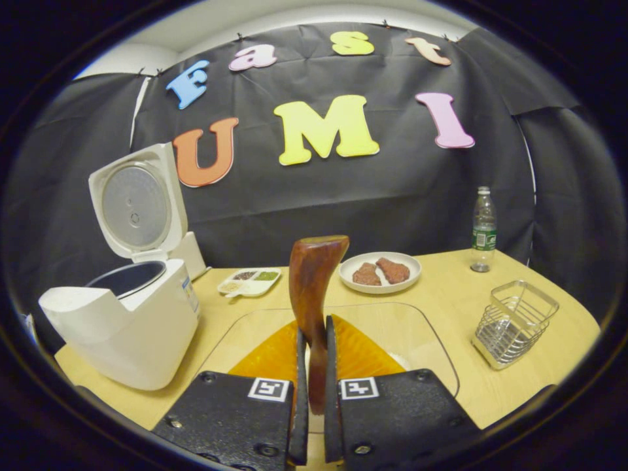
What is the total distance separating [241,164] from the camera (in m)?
0.716

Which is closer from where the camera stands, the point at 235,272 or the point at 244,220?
the point at 235,272

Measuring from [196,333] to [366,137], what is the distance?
2.652 feet

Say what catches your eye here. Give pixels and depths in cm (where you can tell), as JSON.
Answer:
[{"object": "wire chopstick holder", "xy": [513, 322]}, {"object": "plastic bottle", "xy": [483, 229], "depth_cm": 37.5}, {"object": "brown wooden spoon", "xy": [312, 288], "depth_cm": 10.7}, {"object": "white rice cooker", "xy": [122, 333]}, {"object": "clear container", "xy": [423, 327]}, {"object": "small divided dish", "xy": [250, 281], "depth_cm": 54.8}]

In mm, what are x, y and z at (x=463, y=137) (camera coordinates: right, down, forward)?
(560, -423, 560)

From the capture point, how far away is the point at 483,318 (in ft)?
0.647

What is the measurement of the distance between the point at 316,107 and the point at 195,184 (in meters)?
0.571

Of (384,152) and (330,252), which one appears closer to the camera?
(330,252)

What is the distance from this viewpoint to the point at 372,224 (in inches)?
27.64

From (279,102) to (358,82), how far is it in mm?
330

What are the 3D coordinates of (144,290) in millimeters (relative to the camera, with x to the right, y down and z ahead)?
(-239, 86, 217)

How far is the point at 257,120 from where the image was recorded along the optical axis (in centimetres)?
68.6

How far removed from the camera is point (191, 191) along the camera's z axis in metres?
0.710

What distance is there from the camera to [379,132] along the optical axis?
643 millimetres

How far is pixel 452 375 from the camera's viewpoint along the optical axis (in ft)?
0.549

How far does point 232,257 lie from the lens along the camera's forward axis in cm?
76.7

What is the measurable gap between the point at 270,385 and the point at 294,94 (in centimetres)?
92.2
